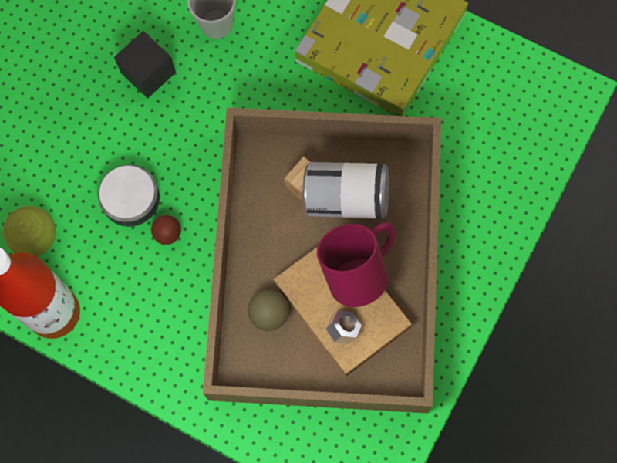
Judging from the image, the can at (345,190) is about 0.1 m long.
